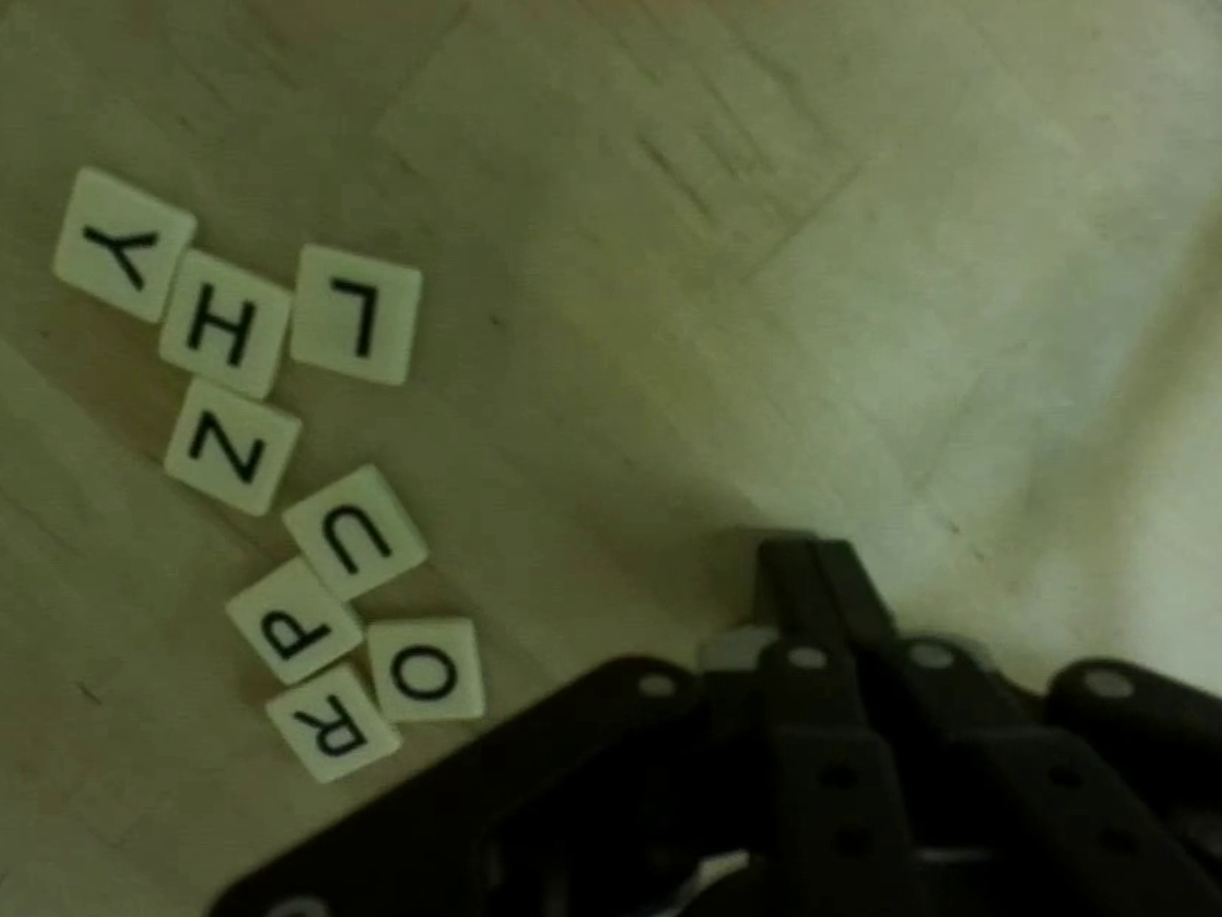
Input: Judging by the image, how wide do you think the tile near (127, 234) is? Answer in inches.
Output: 0.7
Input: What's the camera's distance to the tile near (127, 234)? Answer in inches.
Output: 6.6
